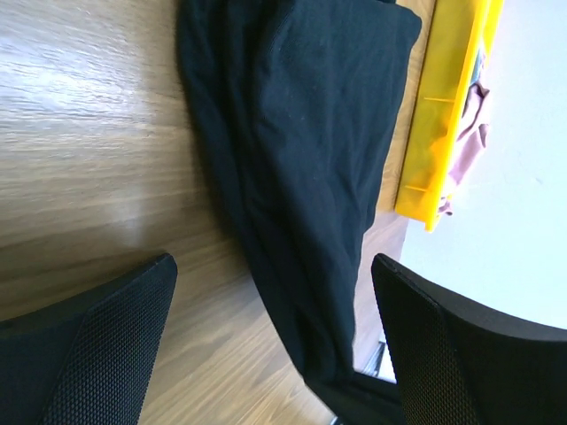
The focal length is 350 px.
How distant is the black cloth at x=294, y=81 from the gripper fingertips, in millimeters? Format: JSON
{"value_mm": 81}
